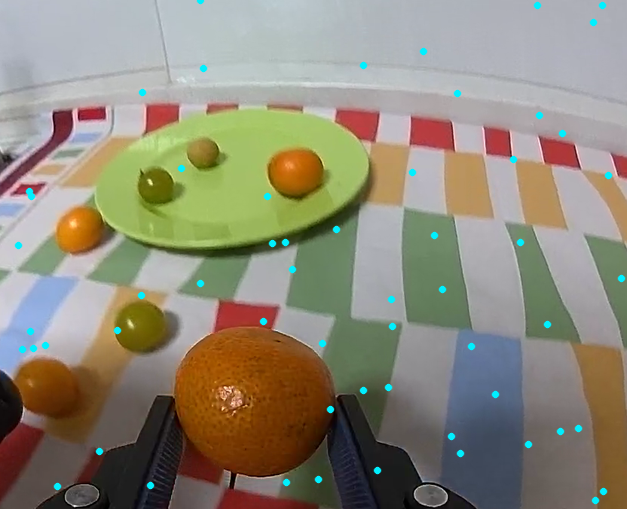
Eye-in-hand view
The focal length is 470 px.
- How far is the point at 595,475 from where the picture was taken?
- 173 mm.
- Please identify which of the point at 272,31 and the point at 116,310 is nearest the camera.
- The point at 116,310.
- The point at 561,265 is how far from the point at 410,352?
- 140 mm.
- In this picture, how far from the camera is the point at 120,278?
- 285 mm.
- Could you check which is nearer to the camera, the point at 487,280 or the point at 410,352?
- The point at 410,352.
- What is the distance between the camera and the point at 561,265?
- 290 mm.
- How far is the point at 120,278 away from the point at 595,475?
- 299 mm.
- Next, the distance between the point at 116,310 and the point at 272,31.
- 316 mm.
